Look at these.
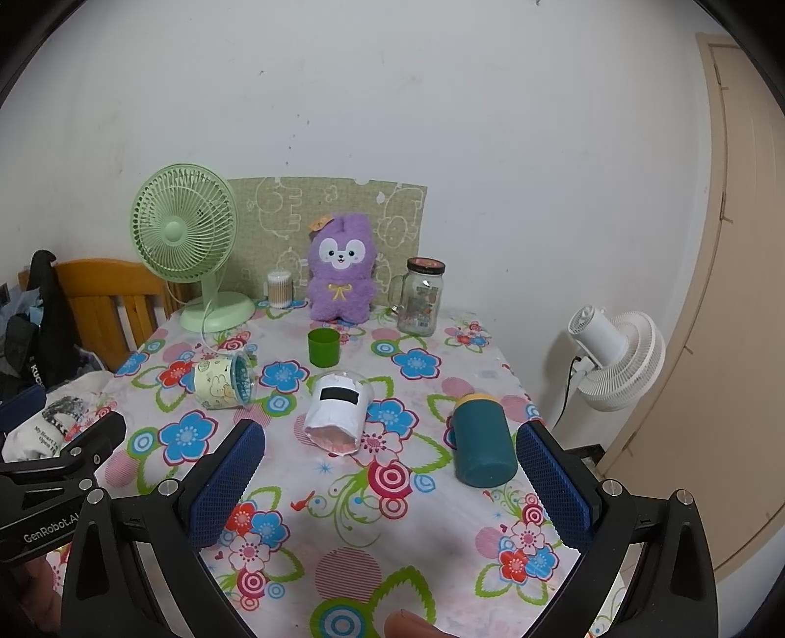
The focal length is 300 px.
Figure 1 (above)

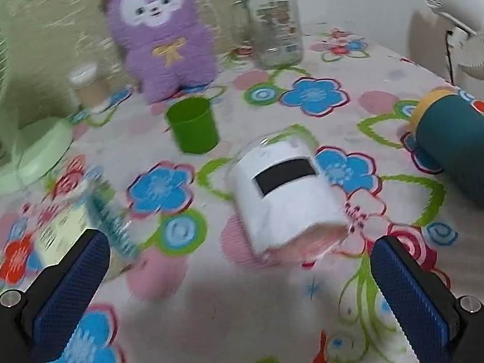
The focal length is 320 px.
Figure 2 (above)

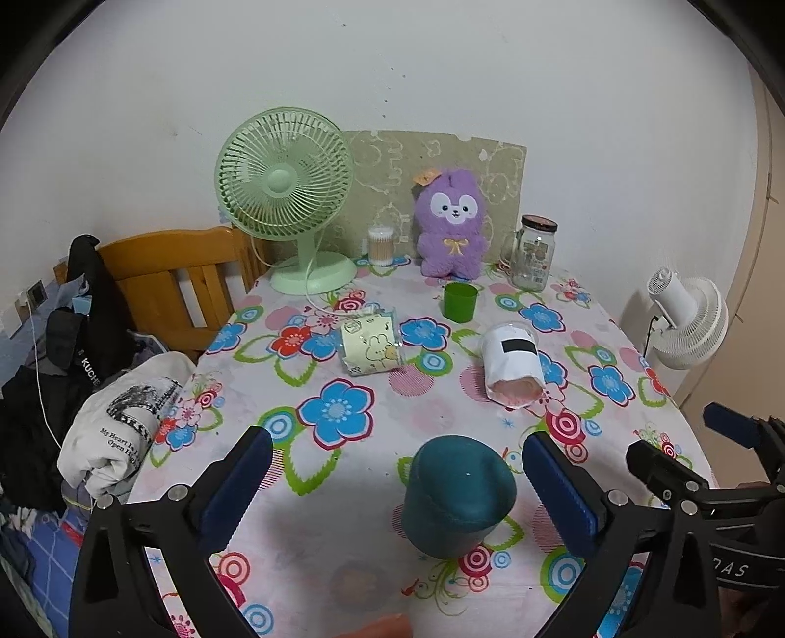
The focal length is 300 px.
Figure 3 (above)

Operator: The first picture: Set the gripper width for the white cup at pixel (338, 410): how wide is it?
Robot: 6.4cm
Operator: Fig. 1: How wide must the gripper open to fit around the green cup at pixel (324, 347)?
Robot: 5.0cm
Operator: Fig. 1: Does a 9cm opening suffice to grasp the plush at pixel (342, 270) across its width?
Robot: no
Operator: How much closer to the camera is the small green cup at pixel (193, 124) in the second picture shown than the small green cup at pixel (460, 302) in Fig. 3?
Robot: 11.5cm
